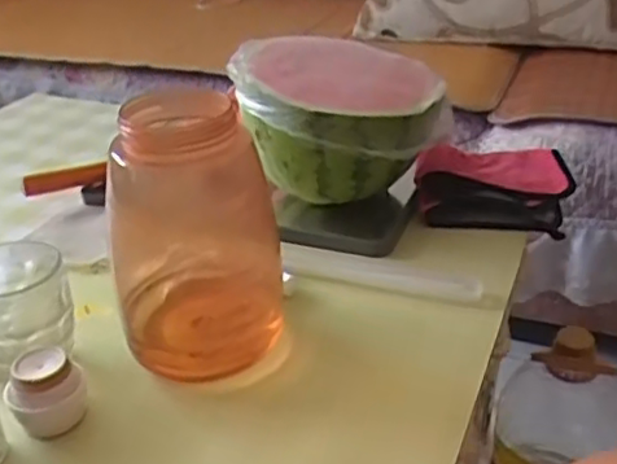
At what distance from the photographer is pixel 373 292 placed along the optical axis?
0.637 meters

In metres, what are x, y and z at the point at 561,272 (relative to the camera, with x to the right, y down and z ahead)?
(0.404, 0.065, 1.170)

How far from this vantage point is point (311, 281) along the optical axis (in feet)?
2.150

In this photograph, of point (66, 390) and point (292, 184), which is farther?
point (292, 184)

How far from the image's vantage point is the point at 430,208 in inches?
29.38

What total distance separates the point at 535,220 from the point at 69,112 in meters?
0.689

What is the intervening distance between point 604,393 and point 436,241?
1.115ft

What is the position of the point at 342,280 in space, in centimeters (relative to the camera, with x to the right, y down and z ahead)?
(3.1, 4.3, 65.6)

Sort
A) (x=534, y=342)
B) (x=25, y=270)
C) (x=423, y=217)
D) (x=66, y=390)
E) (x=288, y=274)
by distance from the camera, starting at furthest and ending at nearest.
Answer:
1. (x=534, y=342)
2. (x=423, y=217)
3. (x=288, y=274)
4. (x=25, y=270)
5. (x=66, y=390)

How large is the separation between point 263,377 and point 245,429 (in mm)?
40

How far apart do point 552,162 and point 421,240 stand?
0.182 m

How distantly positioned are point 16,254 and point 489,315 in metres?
0.379

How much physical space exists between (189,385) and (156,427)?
0.038 meters

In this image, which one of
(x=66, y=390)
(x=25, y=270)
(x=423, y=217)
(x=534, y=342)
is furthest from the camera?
(x=534, y=342)

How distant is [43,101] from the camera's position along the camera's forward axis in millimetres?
1164

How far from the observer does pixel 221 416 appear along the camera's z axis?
538 millimetres

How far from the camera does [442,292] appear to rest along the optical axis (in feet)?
2.046

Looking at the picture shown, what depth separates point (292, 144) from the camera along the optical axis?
0.656 metres

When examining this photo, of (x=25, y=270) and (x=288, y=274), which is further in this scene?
(x=288, y=274)

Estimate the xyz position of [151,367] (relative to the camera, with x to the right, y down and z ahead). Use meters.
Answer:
(-0.117, 0.101, 0.554)

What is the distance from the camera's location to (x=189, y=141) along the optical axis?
460mm

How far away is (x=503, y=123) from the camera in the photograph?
1135 millimetres

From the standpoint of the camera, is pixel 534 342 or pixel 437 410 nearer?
pixel 437 410
